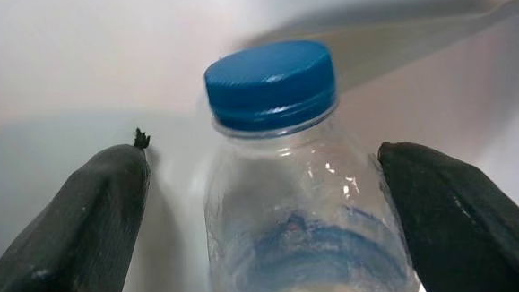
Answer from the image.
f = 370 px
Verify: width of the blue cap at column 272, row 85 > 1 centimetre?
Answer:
Yes
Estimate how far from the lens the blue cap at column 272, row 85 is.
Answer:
About 2.8 inches
